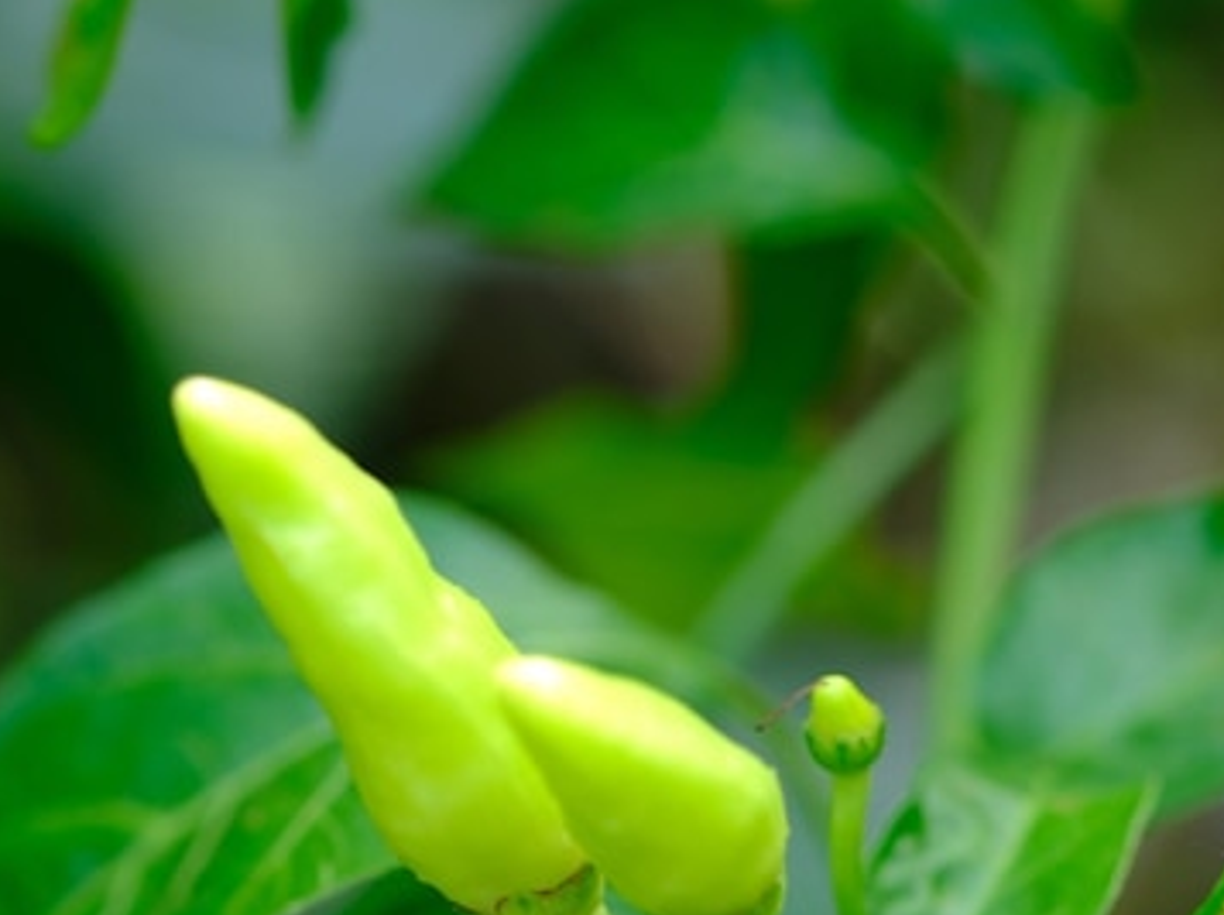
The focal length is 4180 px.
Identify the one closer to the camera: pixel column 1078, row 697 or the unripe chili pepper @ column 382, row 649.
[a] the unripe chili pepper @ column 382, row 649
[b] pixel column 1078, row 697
[a]
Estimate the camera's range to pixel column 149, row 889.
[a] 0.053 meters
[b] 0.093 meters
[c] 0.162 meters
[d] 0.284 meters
[d]
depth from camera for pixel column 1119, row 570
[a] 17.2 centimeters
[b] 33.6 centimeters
[b]
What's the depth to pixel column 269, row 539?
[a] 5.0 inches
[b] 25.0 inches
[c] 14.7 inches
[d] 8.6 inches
[d]
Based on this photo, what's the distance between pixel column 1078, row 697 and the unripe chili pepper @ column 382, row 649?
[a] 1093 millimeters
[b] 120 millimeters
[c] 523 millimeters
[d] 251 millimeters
[b]
